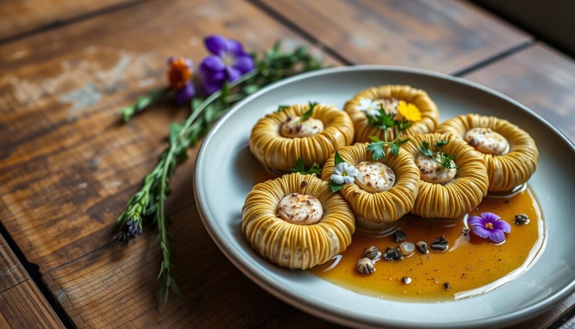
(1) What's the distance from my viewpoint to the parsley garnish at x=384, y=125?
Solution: 0.510 m.
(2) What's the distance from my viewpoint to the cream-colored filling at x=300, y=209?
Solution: 0.460 m.
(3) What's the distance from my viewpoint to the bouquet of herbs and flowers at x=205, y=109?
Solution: 0.599 m.
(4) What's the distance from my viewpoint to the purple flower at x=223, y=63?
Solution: 0.622 m.
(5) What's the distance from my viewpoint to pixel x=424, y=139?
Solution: 0.499 m.
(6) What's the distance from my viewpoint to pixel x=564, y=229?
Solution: 0.485 m.
